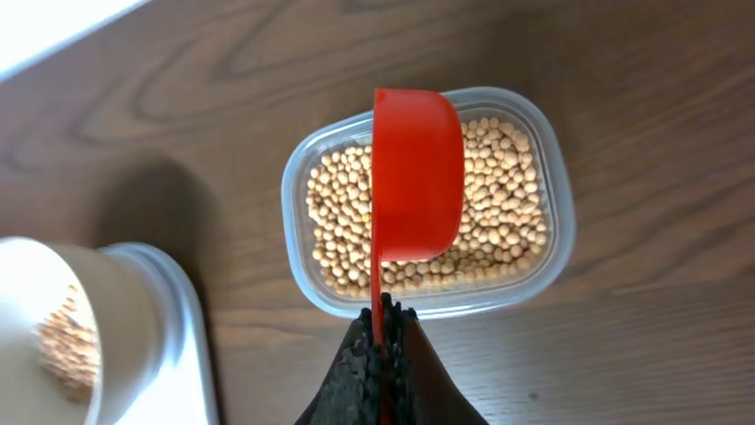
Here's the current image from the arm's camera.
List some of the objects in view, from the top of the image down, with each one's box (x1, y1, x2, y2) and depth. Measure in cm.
clear plastic container: [281, 87, 576, 319]; 20.5 cm
white cup: [0, 238, 165, 425]; 31.5 cm
white kitchen scale: [100, 243, 218, 425]; 31.7 cm

